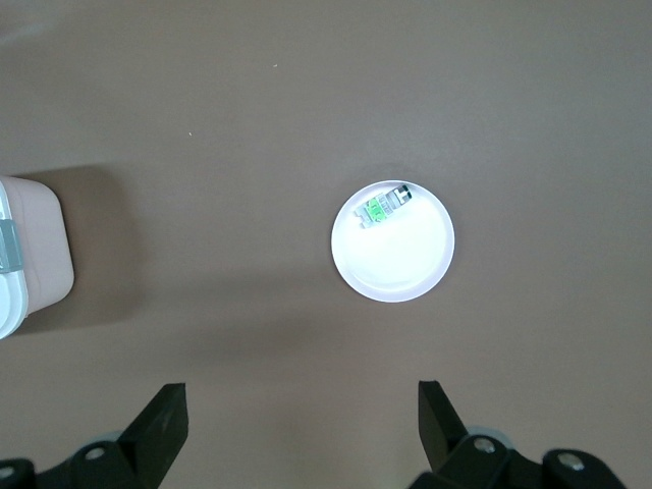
- I'm about to grab the plate seen at x=392, y=260. How wide is it (inches)?
= 7.2
- Estimate the distance between the camera and the plate seen at x=392, y=260. Give it in inches.
= 24.0
